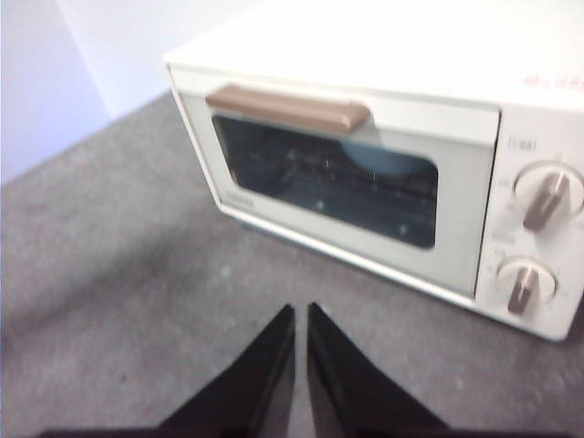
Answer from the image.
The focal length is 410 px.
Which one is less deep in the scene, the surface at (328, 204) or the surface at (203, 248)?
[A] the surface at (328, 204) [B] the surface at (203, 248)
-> A
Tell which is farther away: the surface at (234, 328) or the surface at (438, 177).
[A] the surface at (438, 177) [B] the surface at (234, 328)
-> B
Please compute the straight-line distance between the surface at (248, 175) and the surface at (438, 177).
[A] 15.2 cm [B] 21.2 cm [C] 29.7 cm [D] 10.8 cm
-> B
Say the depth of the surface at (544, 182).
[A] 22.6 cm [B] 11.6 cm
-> A
